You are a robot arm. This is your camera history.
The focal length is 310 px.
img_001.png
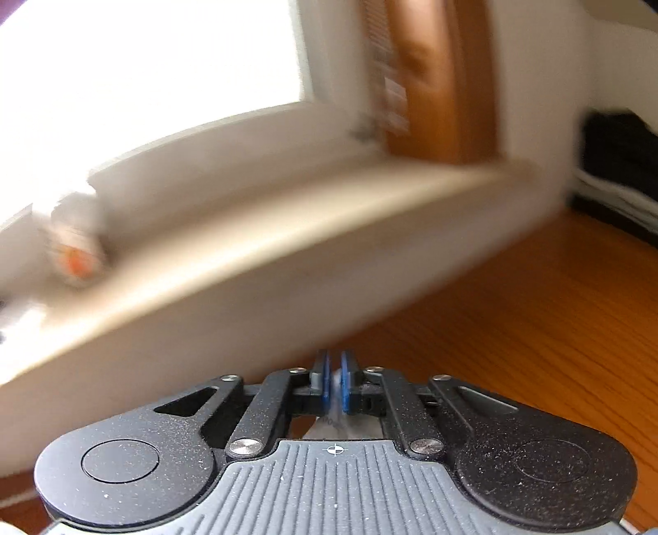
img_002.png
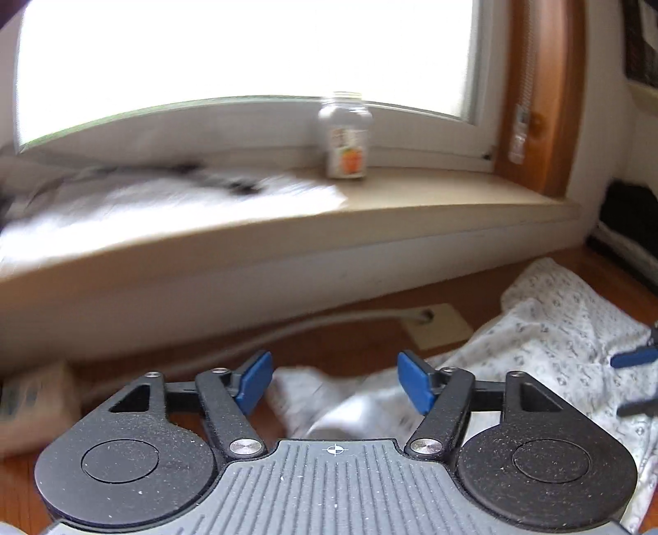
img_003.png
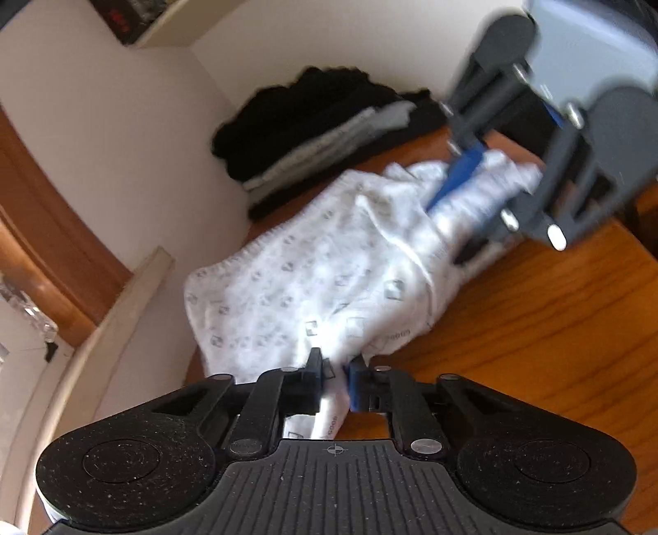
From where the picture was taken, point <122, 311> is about 9.3in away.
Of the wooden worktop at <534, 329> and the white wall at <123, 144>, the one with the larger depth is the white wall.
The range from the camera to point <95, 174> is 11.1in.
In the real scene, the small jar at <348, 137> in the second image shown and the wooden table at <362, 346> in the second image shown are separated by 7.3in, point to point.
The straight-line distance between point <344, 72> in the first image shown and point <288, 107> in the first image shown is 3.0in.
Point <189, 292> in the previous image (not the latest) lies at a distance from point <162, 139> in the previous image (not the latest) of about 5.8in.
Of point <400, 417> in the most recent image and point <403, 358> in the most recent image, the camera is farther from point <403, 358> in the most recent image.
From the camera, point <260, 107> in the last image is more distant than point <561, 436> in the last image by 18.3in.
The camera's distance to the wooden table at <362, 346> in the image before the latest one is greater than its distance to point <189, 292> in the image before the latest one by 1.8in.
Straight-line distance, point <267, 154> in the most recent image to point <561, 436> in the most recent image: 23.0in.
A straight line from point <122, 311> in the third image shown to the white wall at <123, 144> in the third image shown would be 10.7in long.
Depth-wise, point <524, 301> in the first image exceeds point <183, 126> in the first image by 1.4in.
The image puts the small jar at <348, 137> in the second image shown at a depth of 10.2in.
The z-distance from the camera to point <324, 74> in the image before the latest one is 11.5in.
